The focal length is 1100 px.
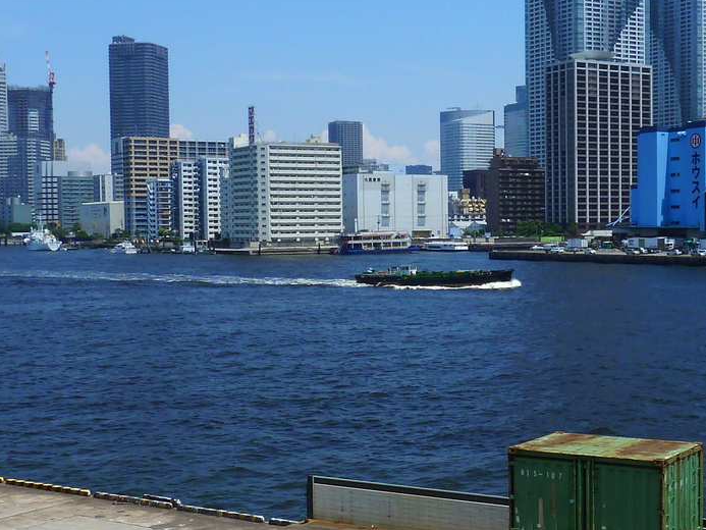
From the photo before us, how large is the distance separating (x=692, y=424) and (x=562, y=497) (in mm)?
31999

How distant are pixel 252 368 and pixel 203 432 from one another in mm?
19762

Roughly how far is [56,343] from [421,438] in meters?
42.8

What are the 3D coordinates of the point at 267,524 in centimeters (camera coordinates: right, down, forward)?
(-169, 526, 2245)

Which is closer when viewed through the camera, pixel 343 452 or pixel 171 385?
pixel 343 452

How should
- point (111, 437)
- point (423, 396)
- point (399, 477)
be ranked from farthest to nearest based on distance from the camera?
point (423, 396) → point (111, 437) → point (399, 477)

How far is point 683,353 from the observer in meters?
67.9

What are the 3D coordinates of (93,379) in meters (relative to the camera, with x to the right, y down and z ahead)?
(-13.68, 6.20, 60.79)

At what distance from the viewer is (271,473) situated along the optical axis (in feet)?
121

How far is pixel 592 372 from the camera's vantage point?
198 feet

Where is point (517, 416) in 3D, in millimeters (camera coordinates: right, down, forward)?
(7119, 6604, 46956)

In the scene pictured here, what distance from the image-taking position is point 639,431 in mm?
42641

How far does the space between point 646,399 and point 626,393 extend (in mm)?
1682

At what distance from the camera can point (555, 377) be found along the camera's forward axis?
5855 cm

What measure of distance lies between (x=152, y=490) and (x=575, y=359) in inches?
1466

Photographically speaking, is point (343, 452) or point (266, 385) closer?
point (343, 452)

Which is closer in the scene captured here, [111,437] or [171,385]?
[111,437]

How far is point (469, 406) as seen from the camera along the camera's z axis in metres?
50.0

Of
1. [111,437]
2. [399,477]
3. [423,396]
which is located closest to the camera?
[399,477]

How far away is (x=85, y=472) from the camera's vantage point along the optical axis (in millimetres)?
38343

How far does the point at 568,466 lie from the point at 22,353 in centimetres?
6377

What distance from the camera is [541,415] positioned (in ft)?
155

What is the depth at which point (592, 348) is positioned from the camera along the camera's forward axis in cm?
7180
